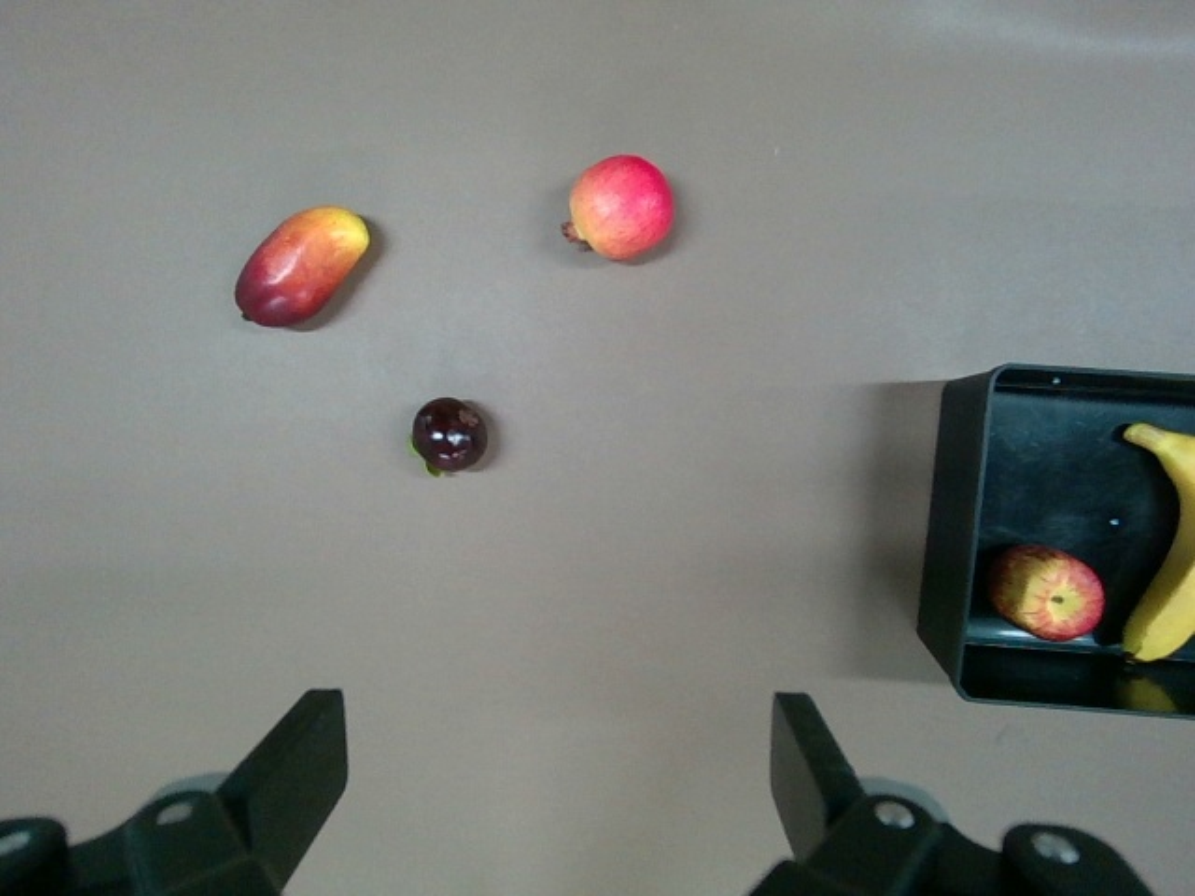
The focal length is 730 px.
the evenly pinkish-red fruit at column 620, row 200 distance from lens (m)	0.53
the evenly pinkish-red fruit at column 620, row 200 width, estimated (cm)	8
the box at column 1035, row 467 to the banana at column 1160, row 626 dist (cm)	15
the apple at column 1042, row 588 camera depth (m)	0.54
